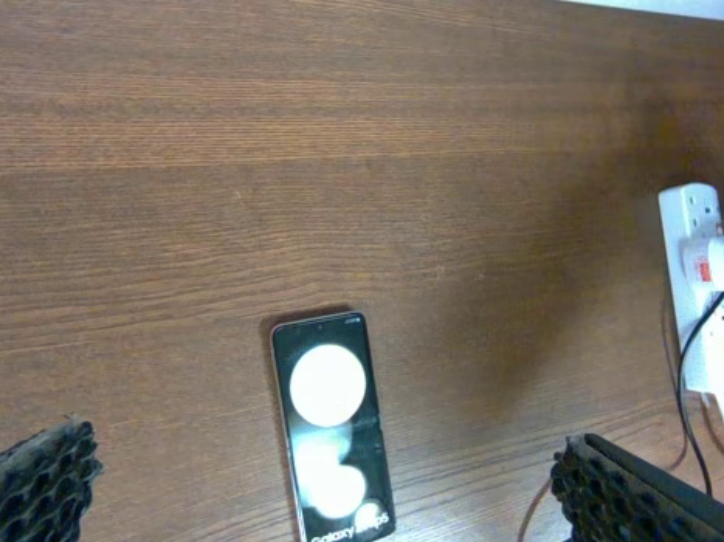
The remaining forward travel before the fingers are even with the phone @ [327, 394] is 209 millimeters.
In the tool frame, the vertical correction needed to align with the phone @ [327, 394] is 154 millimeters down.
